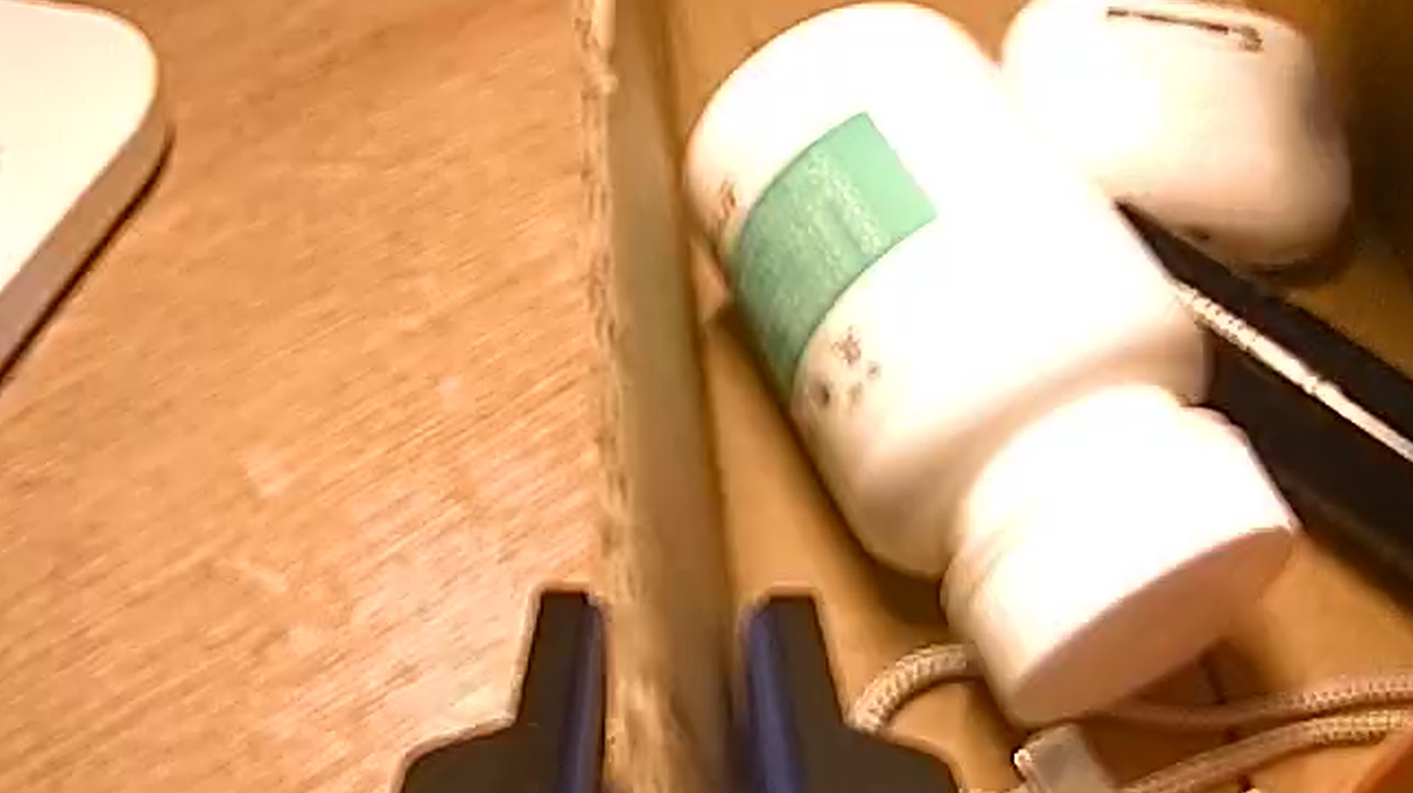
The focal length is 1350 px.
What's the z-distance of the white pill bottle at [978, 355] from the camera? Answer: approx. 123 millimetres
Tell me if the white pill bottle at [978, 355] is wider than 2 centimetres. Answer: yes
